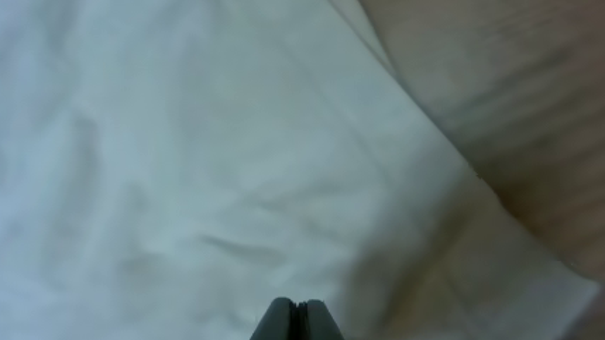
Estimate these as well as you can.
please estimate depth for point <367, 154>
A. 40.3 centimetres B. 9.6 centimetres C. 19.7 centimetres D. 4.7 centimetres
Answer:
C
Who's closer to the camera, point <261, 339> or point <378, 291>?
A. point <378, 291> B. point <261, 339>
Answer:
B
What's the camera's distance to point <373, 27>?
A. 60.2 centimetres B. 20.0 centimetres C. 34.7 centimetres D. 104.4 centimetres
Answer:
B
